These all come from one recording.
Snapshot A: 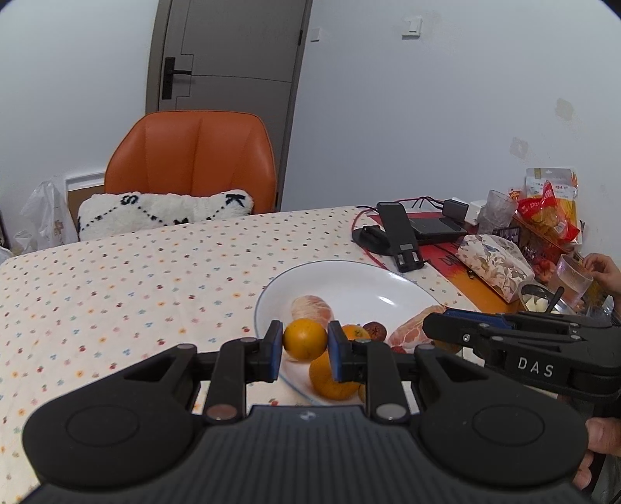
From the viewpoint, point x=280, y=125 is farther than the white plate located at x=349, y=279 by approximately 1301 millimeters.
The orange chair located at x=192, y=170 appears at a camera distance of 719 millimeters.
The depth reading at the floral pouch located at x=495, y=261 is 405 millimeters.
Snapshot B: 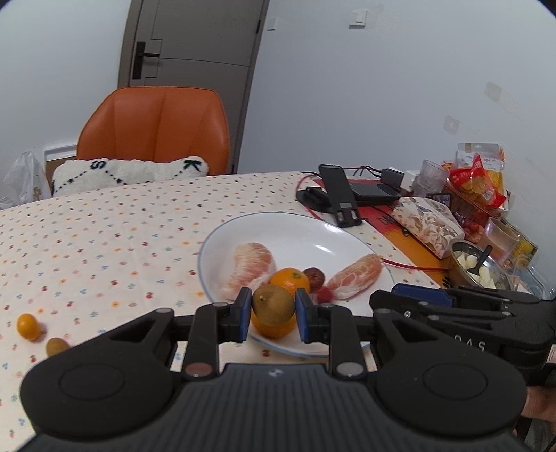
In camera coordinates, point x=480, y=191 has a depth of 515 millimeters.
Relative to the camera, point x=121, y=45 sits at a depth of 975 millimeters.
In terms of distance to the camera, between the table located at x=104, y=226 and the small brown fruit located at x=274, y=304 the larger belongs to the table.
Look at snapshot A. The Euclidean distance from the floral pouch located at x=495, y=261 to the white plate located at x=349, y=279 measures 270 millimeters.
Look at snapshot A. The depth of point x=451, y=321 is 167 millimeters.
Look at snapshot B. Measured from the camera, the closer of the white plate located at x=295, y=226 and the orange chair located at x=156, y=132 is the white plate.
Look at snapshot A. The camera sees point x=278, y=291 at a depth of 293 millimeters.
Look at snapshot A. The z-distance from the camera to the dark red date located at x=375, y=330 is 271 millimeters.
